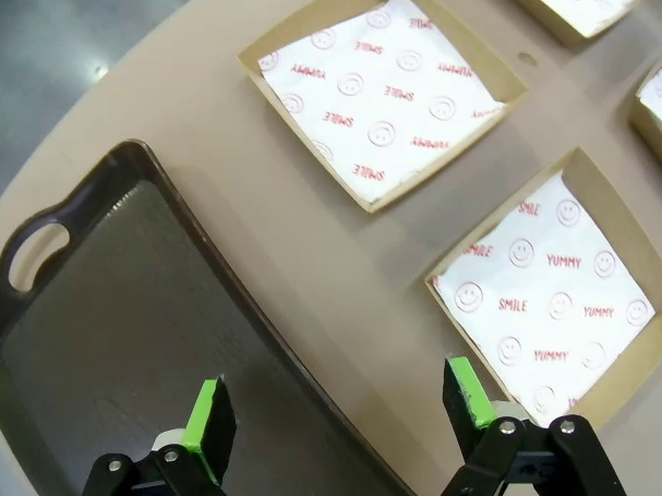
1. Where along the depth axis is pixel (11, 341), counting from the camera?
about 26.8cm
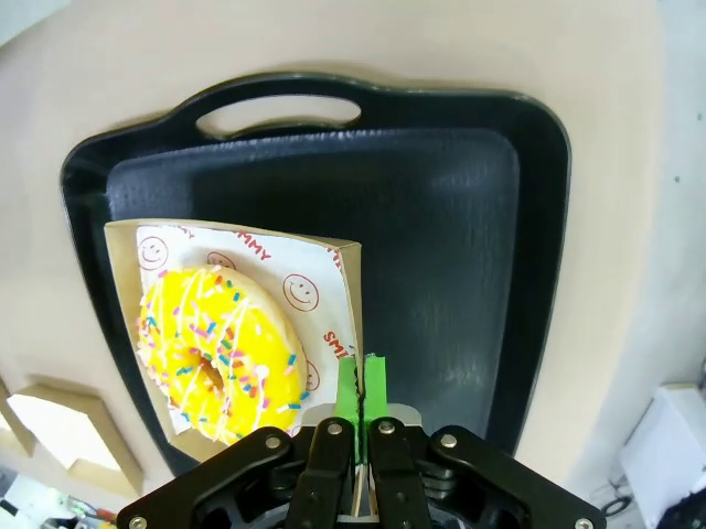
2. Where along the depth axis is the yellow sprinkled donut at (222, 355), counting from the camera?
about 15.4cm
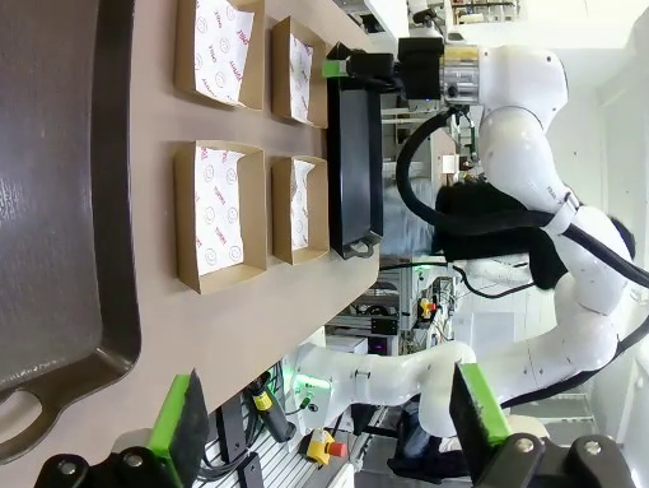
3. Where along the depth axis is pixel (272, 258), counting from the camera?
about 61.1cm
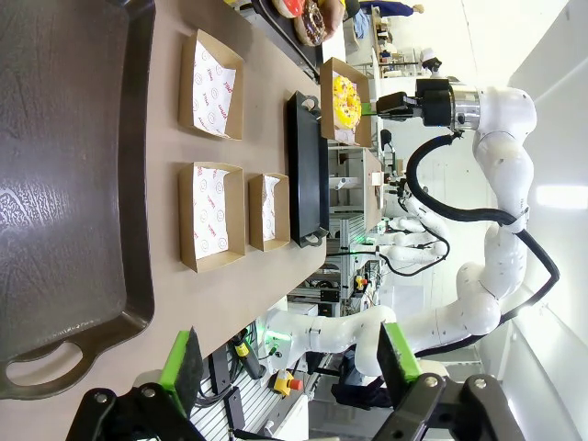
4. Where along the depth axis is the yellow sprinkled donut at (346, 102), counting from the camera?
about 52.4cm
